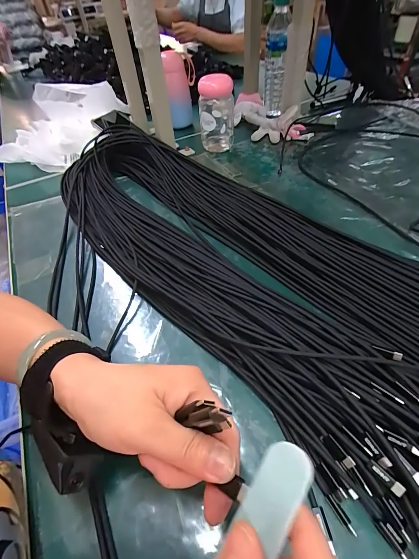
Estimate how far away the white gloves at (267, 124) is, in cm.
70.6
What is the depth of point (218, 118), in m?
0.558
